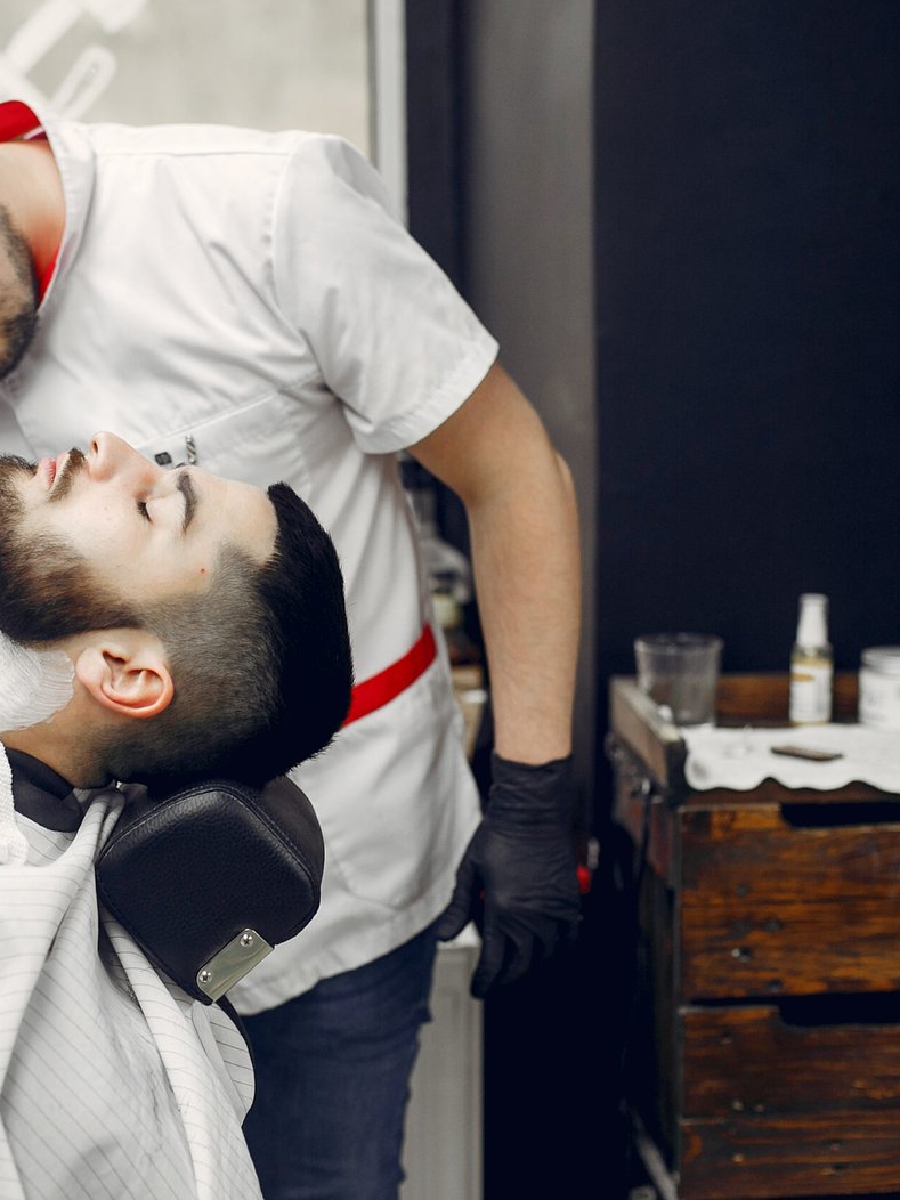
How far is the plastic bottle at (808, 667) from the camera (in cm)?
206.6
